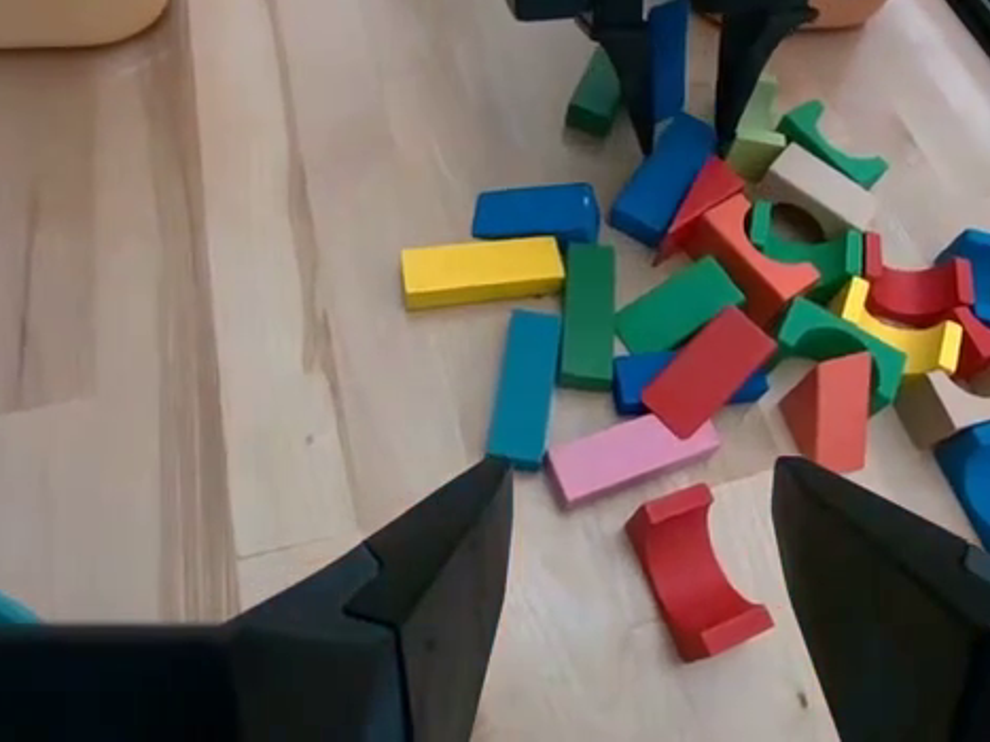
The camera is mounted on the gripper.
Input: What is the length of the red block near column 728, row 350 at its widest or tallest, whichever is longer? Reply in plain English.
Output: close to 6.0 cm
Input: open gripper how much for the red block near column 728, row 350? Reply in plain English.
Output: That'd be about 3.0 cm.
